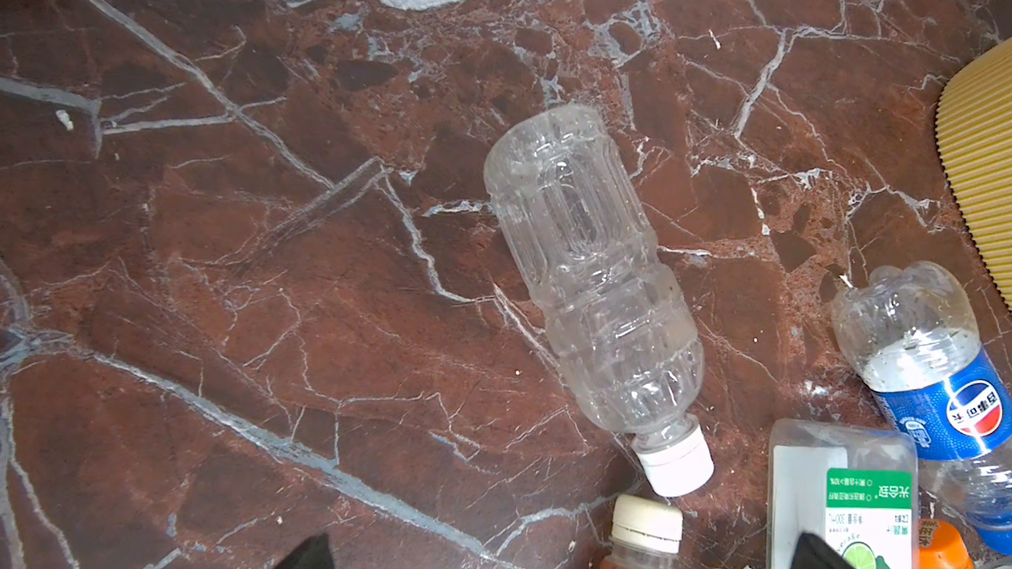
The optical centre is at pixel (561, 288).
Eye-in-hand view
### The camera defines the axes x right, y down, z forward. What's the position of the ribbed white-capped bottle relative to it in cm?
(1.4, -0.4, 19.6)

